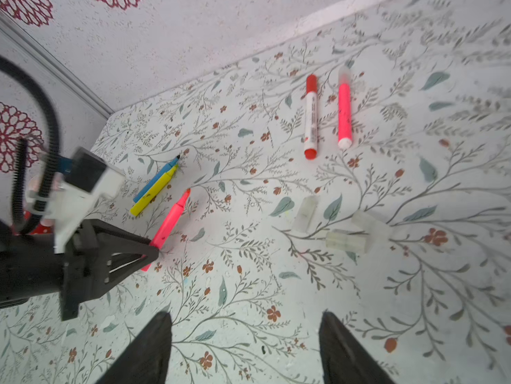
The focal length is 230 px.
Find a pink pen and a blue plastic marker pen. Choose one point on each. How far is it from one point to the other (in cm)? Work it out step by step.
Pink pen: at (173, 217), depth ~ 31.8 cm
Blue plastic marker pen: at (170, 164), depth ~ 43.5 cm
Offset in the image plane ~ 9.3 cm
Depth offset = 43.5 - 31.8 = 11.7 cm
Straight-line distance = sqrt(offset in the image plane**2 + depth offset**2) = sqrt(9.3**2 + 11.7**2) = 14.9 cm
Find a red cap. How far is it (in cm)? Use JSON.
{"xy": [310, 78], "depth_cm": 35.8}
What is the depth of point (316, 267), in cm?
23.8
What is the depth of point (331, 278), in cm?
22.6
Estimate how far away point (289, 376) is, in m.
0.206
